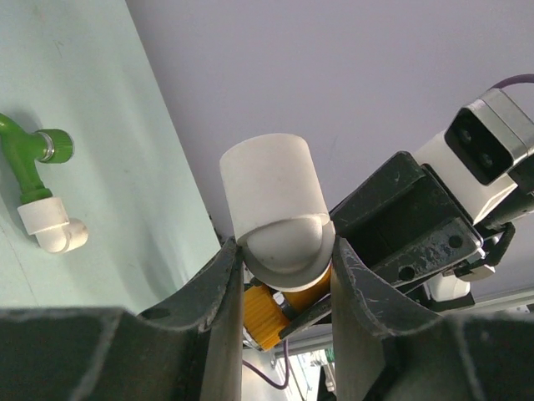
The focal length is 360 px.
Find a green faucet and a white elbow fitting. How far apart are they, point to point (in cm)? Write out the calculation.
Green faucet: at (46, 146), depth ≈ 37.2 cm
White elbow fitting: at (60, 231), depth ≈ 35.7 cm
Offset in the image plane ≈ 9.1 cm
Depth offset = 37.2 - 35.7 = 1.5 cm
Distance = √(offset in the image plane² + depth offset²) = √(9.1² + 1.5²) = 9.2 cm
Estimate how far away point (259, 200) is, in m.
0.119
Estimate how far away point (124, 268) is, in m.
0.479
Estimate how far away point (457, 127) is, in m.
0.212
